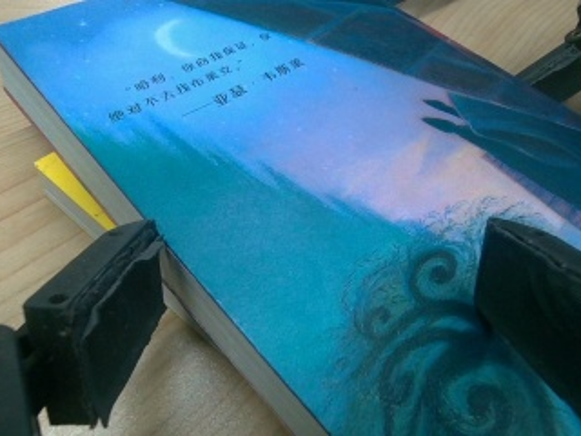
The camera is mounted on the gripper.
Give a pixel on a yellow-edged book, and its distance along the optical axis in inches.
[69, 182], 5 inches
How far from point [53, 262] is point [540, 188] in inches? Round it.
6 inches
